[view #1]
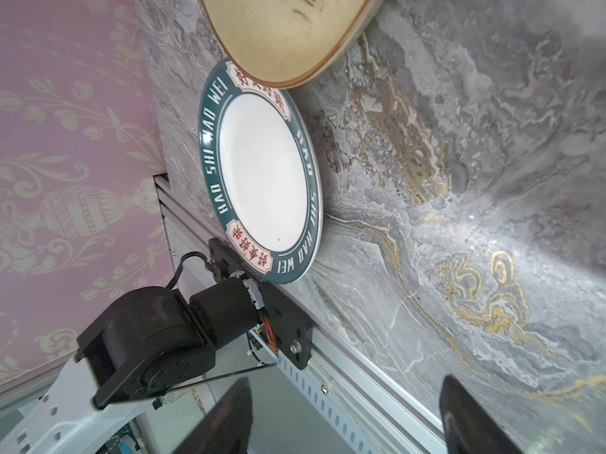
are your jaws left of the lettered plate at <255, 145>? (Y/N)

N.

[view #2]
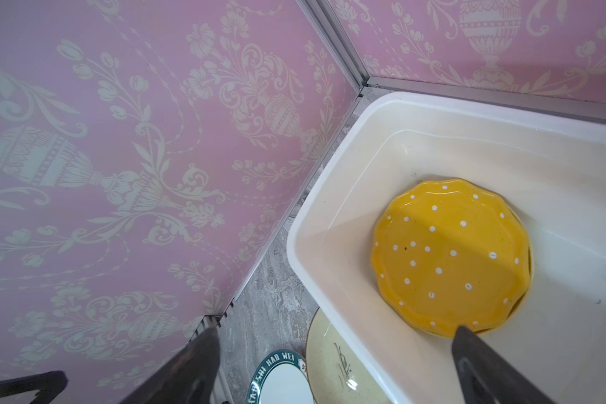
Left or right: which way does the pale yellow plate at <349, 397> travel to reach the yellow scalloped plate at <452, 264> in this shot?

right

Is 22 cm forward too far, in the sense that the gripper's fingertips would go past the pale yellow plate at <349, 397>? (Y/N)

Y.

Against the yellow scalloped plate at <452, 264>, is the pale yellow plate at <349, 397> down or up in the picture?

down

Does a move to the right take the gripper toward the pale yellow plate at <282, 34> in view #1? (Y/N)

N.

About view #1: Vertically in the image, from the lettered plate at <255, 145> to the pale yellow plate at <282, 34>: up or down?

up

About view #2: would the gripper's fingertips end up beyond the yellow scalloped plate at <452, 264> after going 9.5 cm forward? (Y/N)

N.

